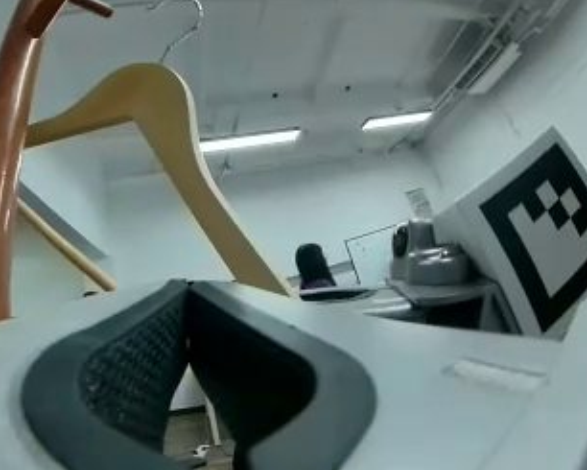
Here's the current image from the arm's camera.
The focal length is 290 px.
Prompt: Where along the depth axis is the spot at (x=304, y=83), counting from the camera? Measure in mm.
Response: 3162

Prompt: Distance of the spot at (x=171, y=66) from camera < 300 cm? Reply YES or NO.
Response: YES.

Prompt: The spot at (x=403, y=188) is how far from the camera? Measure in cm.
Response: 503.2

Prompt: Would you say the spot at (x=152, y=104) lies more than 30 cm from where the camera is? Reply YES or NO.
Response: NO.

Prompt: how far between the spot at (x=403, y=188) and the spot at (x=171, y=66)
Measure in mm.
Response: 4149

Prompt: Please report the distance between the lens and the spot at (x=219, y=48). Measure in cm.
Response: 223.1

